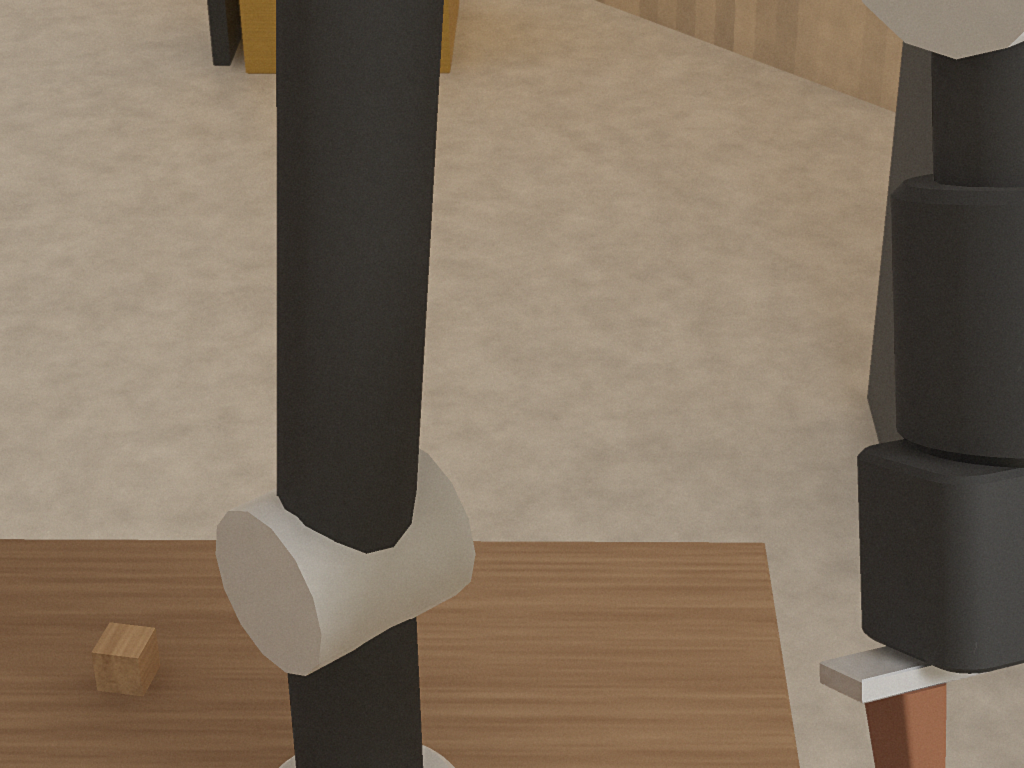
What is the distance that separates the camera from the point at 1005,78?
0.442m

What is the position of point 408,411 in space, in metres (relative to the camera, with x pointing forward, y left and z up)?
(0.668, 0.036, -0.010)

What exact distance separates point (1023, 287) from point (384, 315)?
251 mm

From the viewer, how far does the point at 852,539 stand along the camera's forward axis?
2.376 metres

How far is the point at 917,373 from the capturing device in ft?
1.521

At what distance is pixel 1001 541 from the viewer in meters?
0.448

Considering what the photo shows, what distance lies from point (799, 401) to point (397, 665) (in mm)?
1978

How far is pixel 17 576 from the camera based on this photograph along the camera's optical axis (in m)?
0.981

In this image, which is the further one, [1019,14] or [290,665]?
[290,665]

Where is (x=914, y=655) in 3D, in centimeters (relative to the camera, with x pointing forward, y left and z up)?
(46.5, -9.8, -6.6)

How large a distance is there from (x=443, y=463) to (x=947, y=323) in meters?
2.093

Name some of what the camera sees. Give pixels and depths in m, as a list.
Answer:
- block (126, 659): 0.889 m

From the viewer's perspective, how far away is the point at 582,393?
8.797 ft

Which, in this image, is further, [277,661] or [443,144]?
[443,144]

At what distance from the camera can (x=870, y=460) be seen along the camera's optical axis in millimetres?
471

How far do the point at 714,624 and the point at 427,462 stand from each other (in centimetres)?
27.2

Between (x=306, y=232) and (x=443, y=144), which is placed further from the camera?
(x=443, y=144)

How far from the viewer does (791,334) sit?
281.9 centimetres
